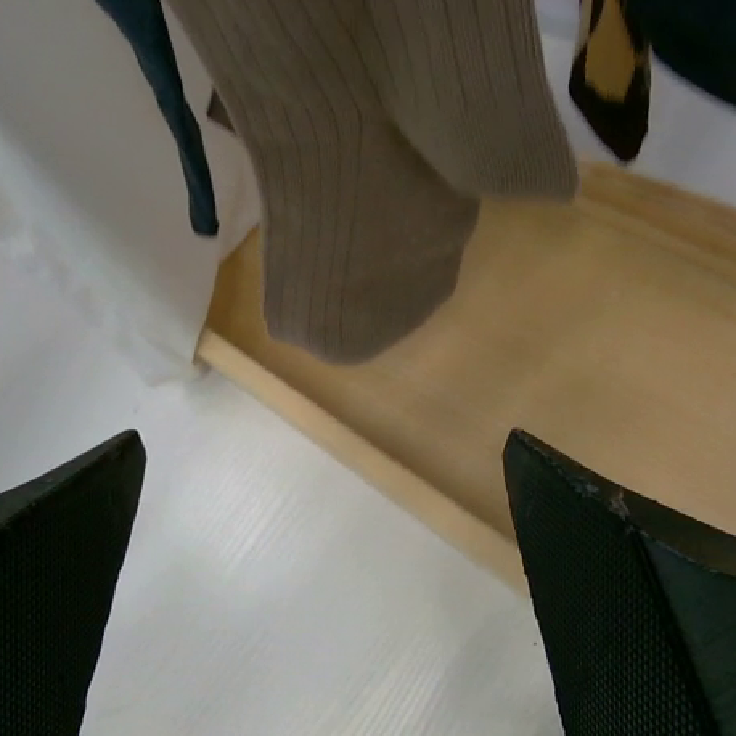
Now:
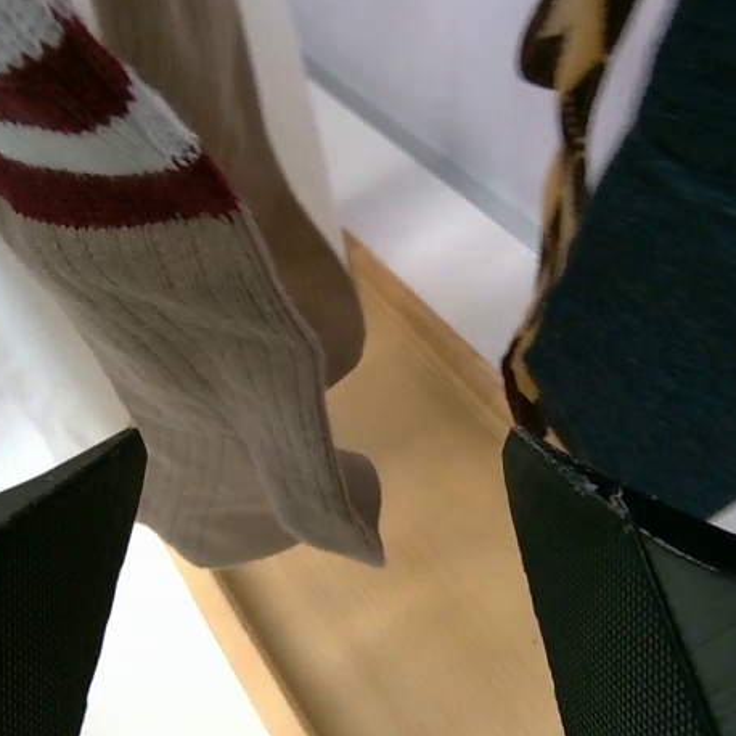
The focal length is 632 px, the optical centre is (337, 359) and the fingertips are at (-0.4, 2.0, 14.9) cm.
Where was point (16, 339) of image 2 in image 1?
[71, 252]
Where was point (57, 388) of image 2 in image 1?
[126, 292]
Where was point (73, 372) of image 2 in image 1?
[136, 272]
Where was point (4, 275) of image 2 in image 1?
[39, 177]
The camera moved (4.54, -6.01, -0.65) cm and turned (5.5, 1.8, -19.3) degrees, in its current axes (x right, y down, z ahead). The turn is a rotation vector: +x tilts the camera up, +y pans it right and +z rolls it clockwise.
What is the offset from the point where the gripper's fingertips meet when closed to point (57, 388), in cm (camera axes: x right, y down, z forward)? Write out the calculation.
Match in image 1: (126, 292)
Lens distortion: small
Without the rotation = (126, 292) rotated by (-5.5, -1.8, 19.3) degrees = (131, 282)
Parallax in y = 282 - 388 = -106 px
Pixels from centre = 282 - 359 = -77 px
Depth = (focal length * move down - pixels from centre * move ahead) / parallax = (632 * (-6.01) - (-77) * (-0.65)) / (-106) = (-3798.32 - 50.05) / (-106) = -3848.37 / (-106) = 36.3 cm
Right of the camera = (x - centre x) * depth / focal length = (57 - 337) * 36.3 / 632 = -16.1 cm
Down from the camera = (y - centre y) * depth / focal length = (388 - 359) * 36.3 / 632 = 1.7 cm
From the fingertips = (right, down, depth) - fingertips = (-16.1, 1.7, 36.3) - (-0.4, 2.0, 14.9) = (-15.7, -0.3, 21.4) cm
Would the fingertips close on that exact spot? no
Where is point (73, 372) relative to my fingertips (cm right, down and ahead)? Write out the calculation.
Match in image 1: (136, 272)
Lens distortion: small
Without the rotation = (136, 272) rotated by (-5.5, -1.8, 19.3) degrees = (147, 267)
Parallax in y = 267 - 372 = -105 px
Pixels from centre = 267 - 359 = -92 px
Depth = (focal length * move down - pixels from centre * move ahead) / parallax = (632 * (-6.01) - (-92) * (-0.65)) / (-105) = (-3798.32 - 59.8) / (-105) = -3858.12 / (-105) = 36.7 cm
Right of the camera = (x - centre x) * depth / focal length = (73 - 337) * 36.7 / 632 = -15.3 cm
Down from the camera = (y - centre y) * depth / focal length = (372 - 359) * 36.7 / 632 = 0.8 cm
From the fingertips = (right, down, depth) - fingertips = (-15.3, 0.8, 36.7) - (-0.4, 2.0, 14.9) = (-14.9, -1.2, 21.8) cm
Would the fingertips close on that exact spot? no
